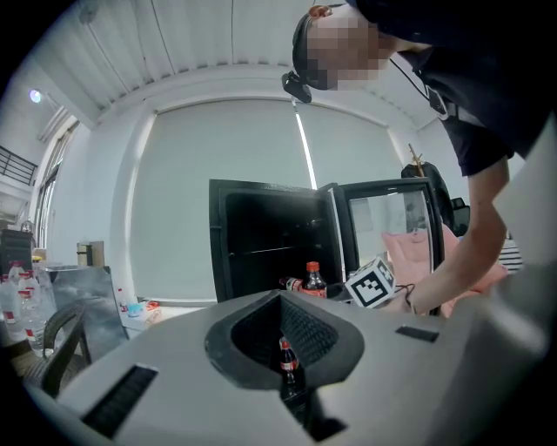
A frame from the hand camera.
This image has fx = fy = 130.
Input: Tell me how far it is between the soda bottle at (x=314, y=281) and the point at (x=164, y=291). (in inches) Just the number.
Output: 51.5
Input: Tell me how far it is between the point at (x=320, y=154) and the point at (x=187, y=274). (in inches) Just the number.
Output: 68.8
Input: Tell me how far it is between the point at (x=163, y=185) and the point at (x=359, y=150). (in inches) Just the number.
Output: 91.2
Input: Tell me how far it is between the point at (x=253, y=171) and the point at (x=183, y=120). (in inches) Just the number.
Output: 45.7
